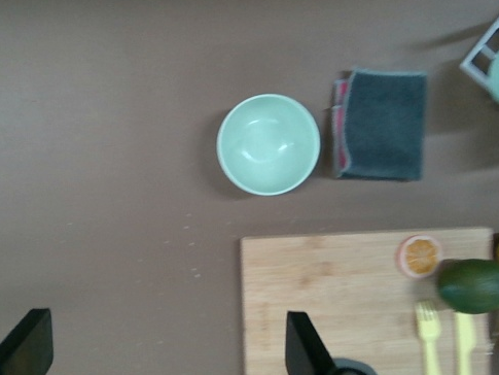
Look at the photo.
To line the gripper up with the blue bowl near x=269, y=138, it needs to move 10.3 cm right.
The camera sees the blue bowl near x=269, y=138 at a depth of 50.9 cm.
